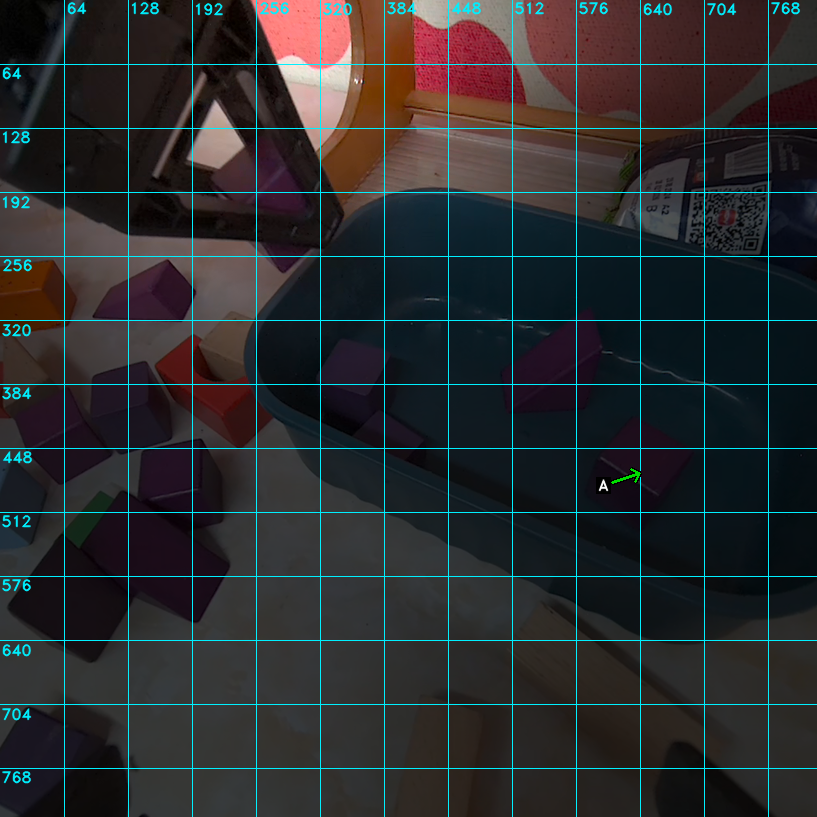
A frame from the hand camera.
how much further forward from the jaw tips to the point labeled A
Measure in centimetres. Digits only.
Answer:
14.3
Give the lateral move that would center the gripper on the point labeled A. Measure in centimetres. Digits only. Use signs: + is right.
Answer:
10.5
